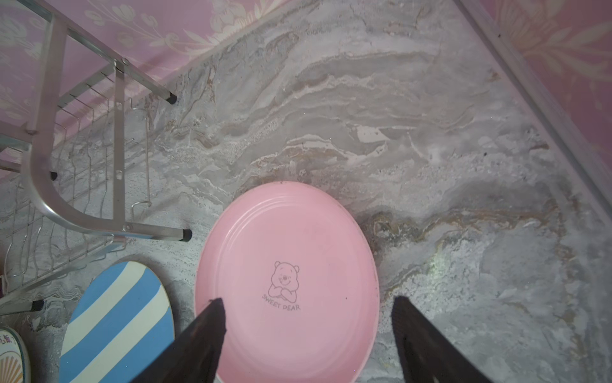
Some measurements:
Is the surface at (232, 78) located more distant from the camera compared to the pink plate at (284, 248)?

Yes.

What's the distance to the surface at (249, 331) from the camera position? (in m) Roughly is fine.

Around 0.24 meters.

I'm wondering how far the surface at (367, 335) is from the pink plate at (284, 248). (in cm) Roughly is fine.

approx 11 centimeters

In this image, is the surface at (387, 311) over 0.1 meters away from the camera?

Yes.

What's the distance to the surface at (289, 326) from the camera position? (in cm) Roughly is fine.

The surface at (289, 326) sits about 23 centimeters away.

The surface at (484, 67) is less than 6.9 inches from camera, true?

No.

